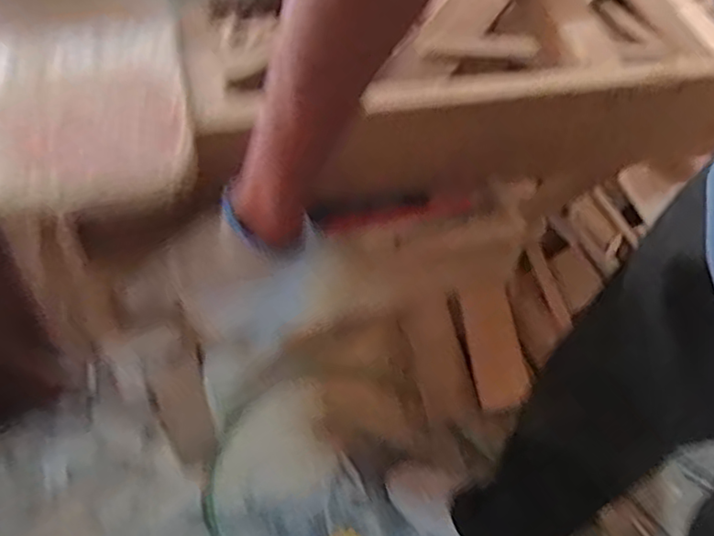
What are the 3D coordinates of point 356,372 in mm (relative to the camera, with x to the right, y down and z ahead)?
(3, 175, 1162)

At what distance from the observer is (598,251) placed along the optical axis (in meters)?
1.305

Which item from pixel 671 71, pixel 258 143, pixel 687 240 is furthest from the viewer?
pixel 671 71

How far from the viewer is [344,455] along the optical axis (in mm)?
1132

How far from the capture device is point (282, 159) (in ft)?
1.516

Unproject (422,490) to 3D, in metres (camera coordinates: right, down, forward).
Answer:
(0.112, 0.363, 1.113)

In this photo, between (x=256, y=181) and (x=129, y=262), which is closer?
(x=256, y=181)

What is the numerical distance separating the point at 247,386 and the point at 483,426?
394mm

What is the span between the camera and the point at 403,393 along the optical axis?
116.2 cm

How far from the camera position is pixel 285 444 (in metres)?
1.124

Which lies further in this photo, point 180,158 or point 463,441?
point 463,441

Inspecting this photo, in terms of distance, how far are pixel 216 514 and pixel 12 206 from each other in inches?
28.98

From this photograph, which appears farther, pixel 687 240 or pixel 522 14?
pixel 522 14

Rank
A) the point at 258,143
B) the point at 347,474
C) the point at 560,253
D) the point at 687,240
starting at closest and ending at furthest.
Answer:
the point at 258,143, the point at 687,240, the point at 347,474, the point at 560,253

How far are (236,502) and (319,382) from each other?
8.59 inches

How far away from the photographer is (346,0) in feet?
1.304

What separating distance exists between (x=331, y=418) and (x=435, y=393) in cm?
18.0

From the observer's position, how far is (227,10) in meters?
0.588

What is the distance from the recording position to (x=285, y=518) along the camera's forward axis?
109.2cm

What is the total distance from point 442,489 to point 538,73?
73.8 centimetres

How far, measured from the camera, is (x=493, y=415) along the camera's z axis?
3.747 feet

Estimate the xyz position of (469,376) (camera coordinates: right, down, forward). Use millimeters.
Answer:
(197, 187, 1158)

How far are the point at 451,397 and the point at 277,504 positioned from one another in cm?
32.4
